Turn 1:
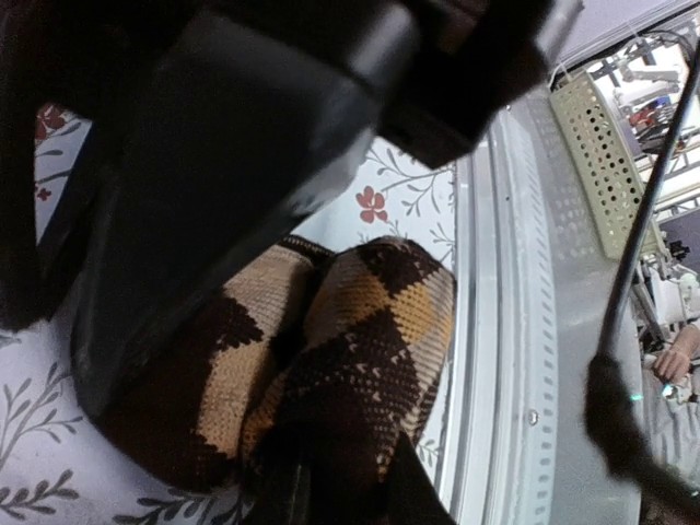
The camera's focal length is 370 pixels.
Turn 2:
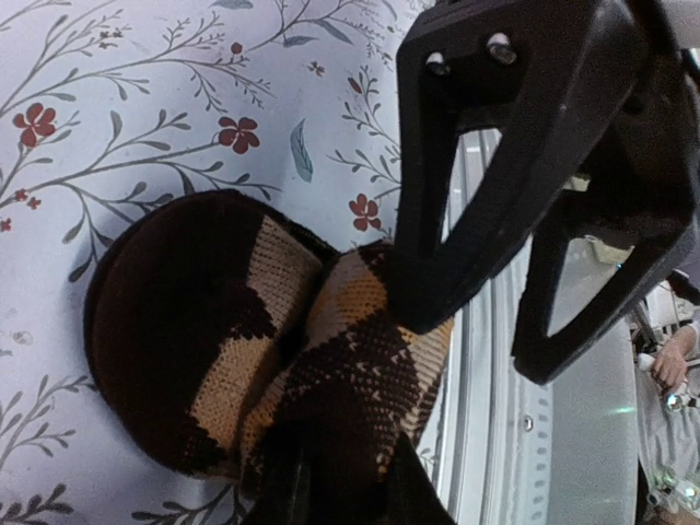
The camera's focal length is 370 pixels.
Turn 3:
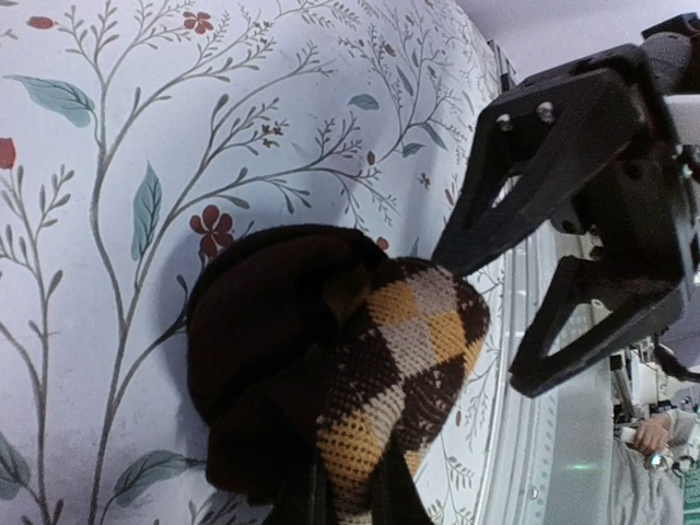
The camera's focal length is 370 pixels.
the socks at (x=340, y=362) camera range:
84 mm
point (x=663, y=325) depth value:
105 mm
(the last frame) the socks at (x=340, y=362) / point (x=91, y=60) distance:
117 mm
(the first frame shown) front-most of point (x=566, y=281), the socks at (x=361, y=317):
the socks at (x=361, y=317)
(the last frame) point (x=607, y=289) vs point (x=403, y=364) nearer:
point (x=403, y=364)
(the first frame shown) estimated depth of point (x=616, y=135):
407 mm
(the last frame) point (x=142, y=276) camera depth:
89 mm
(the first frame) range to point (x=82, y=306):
49 mm
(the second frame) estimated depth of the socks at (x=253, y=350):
90 mm
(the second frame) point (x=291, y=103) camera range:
152 mm
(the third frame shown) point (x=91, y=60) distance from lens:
87 mm
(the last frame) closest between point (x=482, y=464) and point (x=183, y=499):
point (x=183, y=499)
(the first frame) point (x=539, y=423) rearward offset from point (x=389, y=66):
166 mm
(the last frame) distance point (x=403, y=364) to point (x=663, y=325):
108 mm
